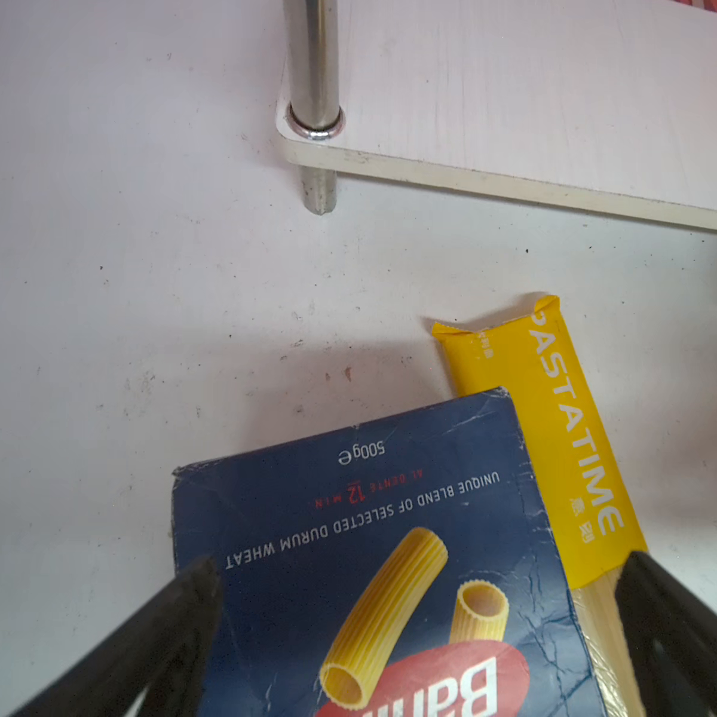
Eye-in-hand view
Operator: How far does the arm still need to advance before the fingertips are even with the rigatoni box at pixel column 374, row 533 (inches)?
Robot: 1.9 inches.
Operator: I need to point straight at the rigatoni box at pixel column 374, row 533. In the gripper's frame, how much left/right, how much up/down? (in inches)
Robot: Left by 0.6 inches, down by 1.6 inches.
